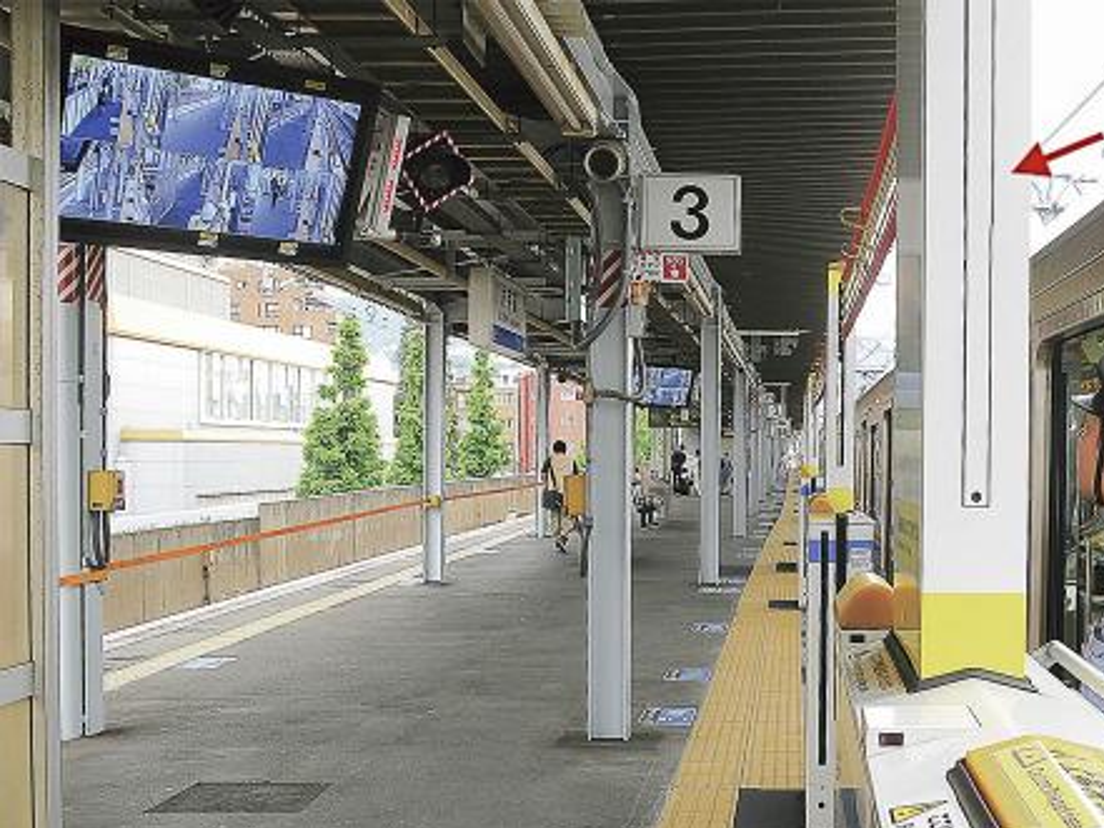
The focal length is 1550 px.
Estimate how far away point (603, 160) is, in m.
7.359
